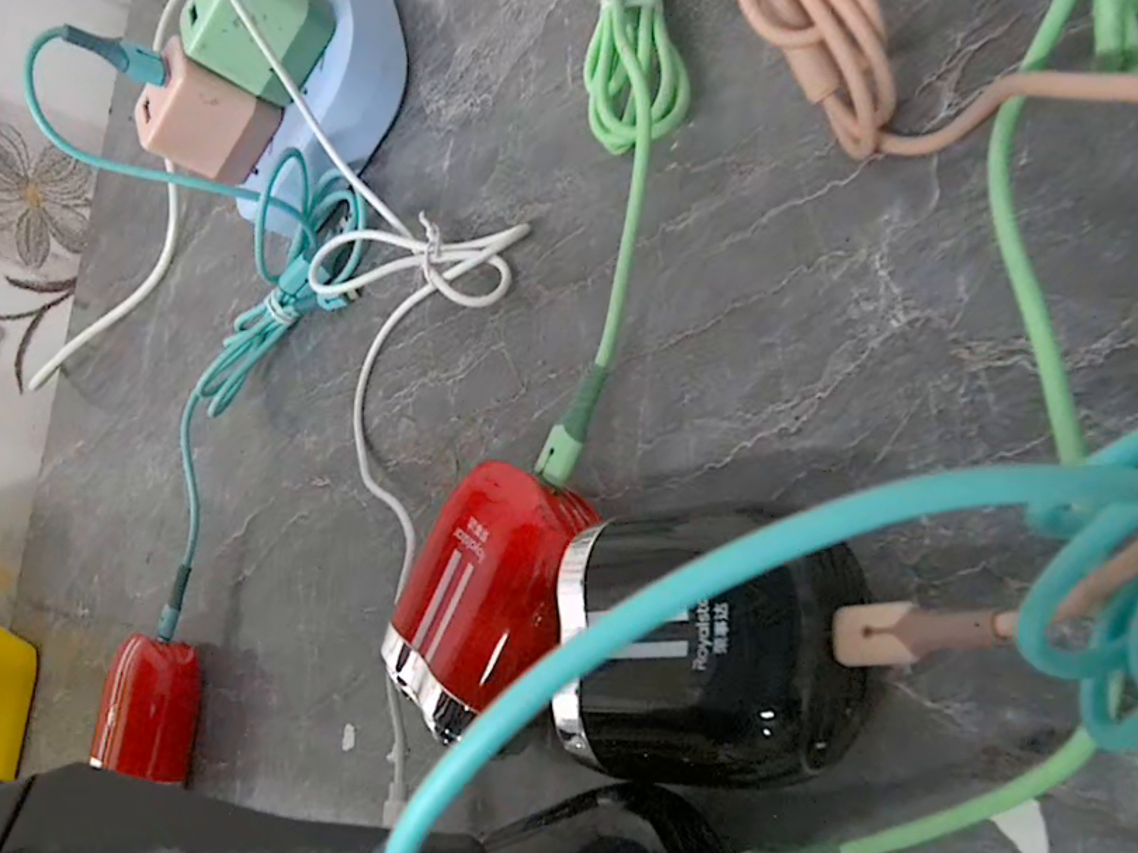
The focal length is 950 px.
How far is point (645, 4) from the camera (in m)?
0.256
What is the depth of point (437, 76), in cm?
36.8
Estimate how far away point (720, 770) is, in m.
0.187
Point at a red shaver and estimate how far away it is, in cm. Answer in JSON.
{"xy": [475, 603], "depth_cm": 23.8}
